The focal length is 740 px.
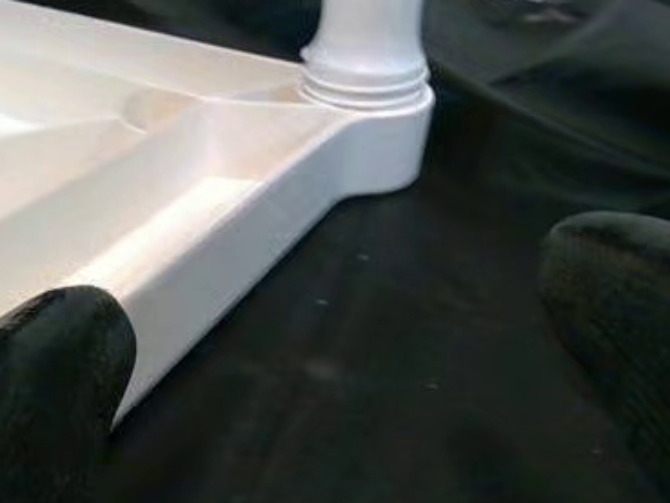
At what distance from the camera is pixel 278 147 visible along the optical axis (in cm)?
27.4

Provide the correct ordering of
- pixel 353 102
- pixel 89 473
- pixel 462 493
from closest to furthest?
1. pixel 89 473
2. pixel 462 493
3. pixel 353 102

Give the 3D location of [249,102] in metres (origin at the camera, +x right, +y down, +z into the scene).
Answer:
(-0.033, -0.057, 0.278)

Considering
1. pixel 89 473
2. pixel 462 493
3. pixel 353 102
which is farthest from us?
pixel 353 102

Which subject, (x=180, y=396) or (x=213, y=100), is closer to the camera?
(x=180, y=396)

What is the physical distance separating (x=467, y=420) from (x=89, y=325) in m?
0.135

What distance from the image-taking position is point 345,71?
266mm

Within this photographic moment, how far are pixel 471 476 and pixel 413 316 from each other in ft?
0.203

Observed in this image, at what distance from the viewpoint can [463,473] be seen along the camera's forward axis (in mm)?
185

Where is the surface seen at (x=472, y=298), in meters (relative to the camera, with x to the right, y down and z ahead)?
(0.044, 0.015, 0.245)

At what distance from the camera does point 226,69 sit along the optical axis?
0.967 ft

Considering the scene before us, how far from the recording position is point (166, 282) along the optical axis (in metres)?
0.179

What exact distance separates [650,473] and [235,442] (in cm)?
12.1

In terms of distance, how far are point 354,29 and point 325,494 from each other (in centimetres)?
16.1

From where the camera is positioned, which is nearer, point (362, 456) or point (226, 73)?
point (362, 456)

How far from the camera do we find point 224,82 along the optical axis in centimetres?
29.5

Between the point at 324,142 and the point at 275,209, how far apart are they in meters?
0.035

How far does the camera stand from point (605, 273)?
9.0cm

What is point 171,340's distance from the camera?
195mm

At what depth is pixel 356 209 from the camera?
28.3 cm

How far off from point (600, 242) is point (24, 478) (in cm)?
7.0

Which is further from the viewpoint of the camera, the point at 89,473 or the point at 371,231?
the point at 371,231

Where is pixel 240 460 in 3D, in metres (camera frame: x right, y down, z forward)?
(-0.023, 0.051, 0.182)
